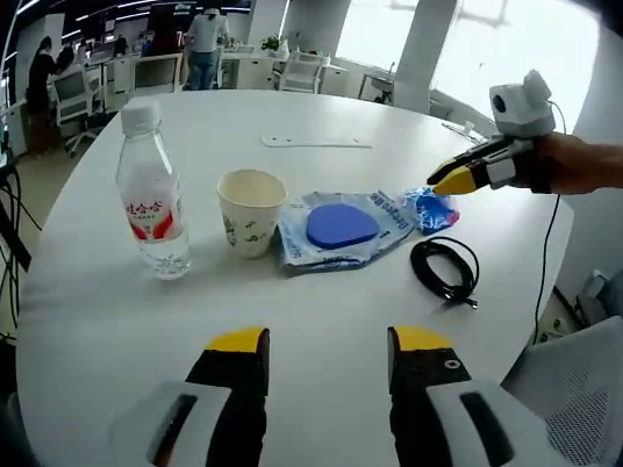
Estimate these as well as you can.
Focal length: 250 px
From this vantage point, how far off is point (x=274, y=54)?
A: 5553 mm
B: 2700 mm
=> B
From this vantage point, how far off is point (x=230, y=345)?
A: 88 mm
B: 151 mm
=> A
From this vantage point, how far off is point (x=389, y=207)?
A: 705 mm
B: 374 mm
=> B
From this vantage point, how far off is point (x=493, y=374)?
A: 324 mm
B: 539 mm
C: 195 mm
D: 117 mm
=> C
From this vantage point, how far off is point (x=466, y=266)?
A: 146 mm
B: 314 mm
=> B
